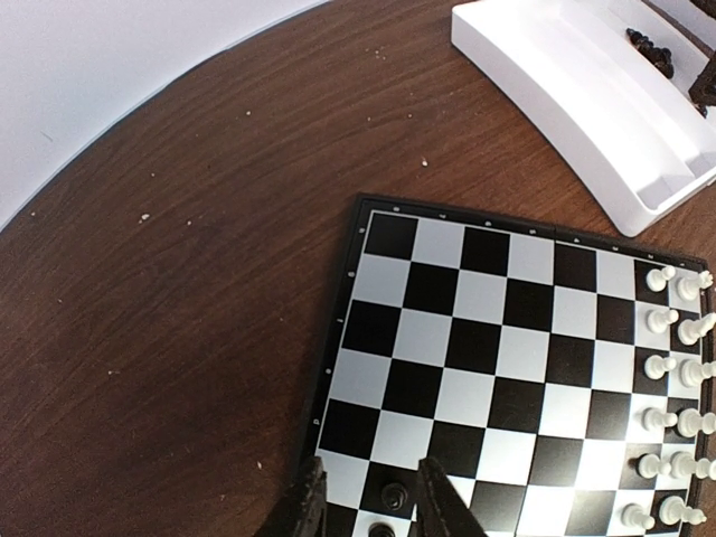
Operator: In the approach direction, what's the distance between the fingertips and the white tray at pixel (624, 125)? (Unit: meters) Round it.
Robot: About 0.25 m.
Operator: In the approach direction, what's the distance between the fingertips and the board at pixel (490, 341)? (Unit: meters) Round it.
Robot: About 0.12 m.
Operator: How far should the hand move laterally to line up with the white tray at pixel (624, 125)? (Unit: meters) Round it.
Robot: 0.24 m to the right.
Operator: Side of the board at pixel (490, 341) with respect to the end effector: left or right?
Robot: Right.
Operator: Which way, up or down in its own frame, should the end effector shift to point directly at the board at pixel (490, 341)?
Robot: Down.
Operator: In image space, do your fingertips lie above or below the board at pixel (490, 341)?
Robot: Below.
